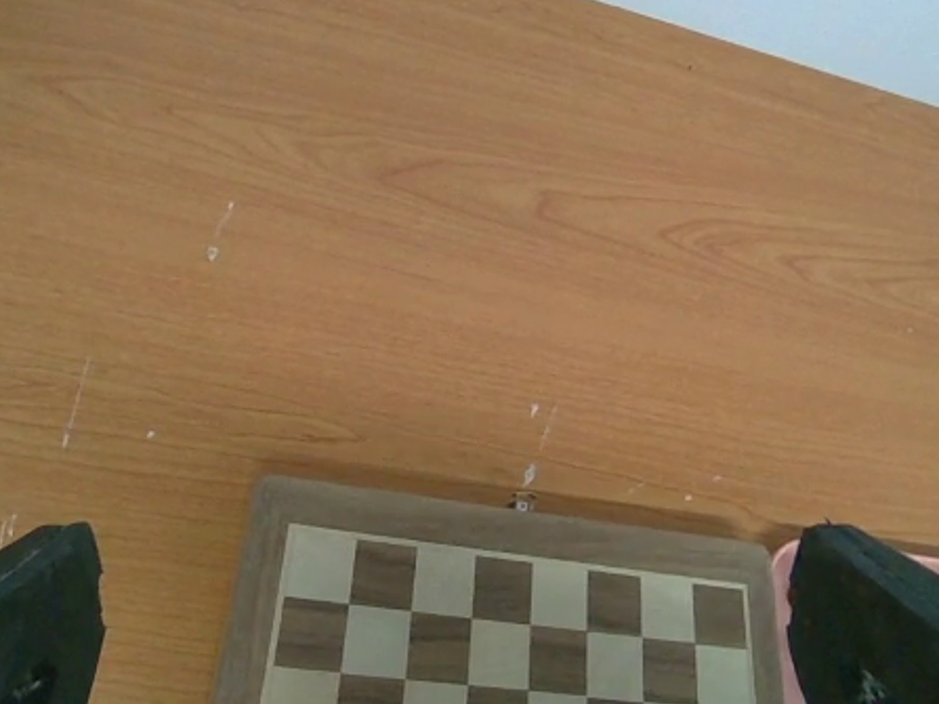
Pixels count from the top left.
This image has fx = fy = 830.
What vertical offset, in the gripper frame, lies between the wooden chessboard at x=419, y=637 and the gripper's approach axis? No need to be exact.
10 in down
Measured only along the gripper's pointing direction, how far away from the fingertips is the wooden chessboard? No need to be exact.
8 in
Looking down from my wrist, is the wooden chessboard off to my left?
yes
